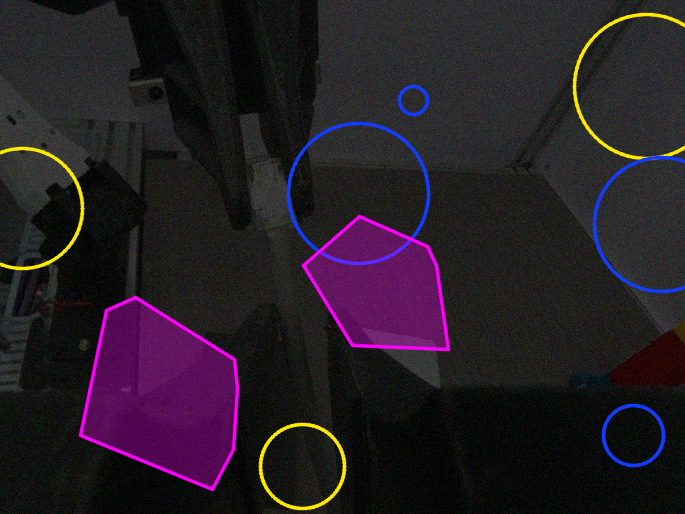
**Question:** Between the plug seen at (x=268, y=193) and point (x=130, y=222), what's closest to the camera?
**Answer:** the plug seen at (x=268, y=193)

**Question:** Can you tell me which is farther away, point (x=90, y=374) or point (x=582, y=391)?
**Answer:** point (x=90, y=374)

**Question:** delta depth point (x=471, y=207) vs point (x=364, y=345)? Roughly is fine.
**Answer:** about 67 centimeters

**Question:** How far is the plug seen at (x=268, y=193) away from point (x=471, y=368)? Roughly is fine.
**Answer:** about 48 centimeters

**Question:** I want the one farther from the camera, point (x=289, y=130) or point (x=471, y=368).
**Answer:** point (x=471, y=368)

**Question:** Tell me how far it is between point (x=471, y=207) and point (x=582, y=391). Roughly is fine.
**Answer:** about 77 centimeters

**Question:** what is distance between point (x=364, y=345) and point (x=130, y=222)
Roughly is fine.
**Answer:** about 39 centimeters

